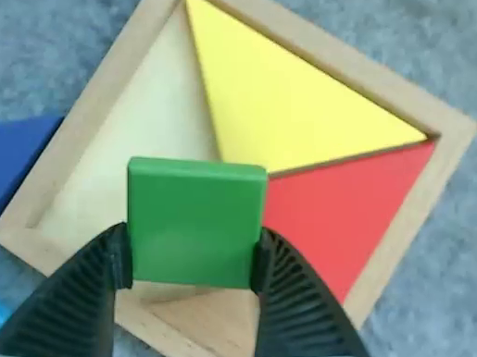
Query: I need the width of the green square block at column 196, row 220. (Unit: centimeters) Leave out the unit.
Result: 3.6
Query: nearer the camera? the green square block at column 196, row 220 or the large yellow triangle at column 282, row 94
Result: green square block
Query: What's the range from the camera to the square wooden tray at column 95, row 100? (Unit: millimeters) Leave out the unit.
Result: 146
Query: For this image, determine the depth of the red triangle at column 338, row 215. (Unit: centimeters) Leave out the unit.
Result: 13.9
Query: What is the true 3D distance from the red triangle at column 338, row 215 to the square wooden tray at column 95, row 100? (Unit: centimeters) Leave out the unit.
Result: 9.1
